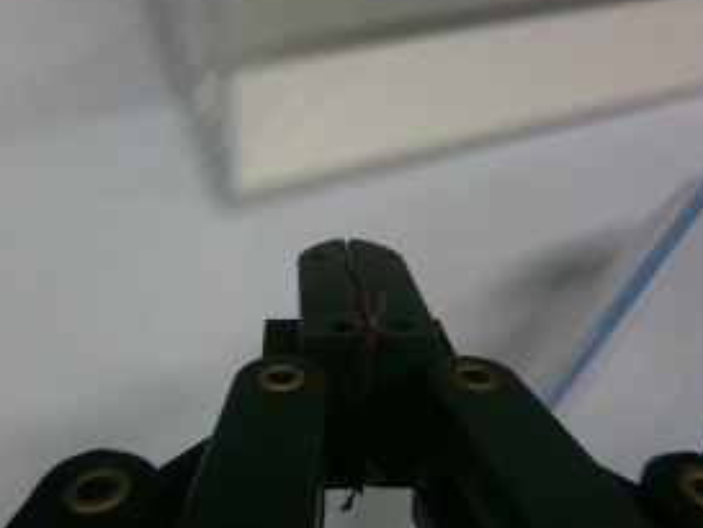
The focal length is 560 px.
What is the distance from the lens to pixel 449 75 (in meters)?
0.305

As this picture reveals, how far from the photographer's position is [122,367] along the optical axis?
0.202m

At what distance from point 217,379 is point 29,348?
73 millimetres

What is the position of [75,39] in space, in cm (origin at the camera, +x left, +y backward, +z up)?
(15.7, -30.3, 12.8)

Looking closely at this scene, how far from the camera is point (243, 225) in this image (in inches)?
9.75

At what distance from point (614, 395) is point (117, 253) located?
0.208 m

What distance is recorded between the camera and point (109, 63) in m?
0.296

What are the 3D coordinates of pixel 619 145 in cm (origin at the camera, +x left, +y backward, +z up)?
(-14.2, -31.5, 6.3)

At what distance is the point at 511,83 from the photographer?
310mm

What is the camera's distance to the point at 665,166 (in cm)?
31.1

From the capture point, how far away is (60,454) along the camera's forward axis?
0.181 meters

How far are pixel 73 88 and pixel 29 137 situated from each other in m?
0.040

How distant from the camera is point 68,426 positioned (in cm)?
18.7

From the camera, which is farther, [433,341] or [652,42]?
[652,42]

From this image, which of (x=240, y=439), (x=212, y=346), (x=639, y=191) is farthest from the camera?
(x=639, y=191)

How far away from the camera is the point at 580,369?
0.227 meters

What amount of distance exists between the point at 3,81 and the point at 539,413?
314 mm

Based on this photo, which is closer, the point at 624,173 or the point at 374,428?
the point at 374,428

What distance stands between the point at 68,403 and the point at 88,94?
16.9 centimetres

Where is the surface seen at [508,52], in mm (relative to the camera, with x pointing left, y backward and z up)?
(-87, -324, 118)

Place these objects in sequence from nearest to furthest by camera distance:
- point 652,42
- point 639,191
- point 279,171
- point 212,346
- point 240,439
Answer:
1. point 240,439
2. point 212,346
3. point 279,171
4. point 639,191
5. point 652,42

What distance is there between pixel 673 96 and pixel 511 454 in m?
0.347

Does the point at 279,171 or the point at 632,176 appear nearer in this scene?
the point at 279,171
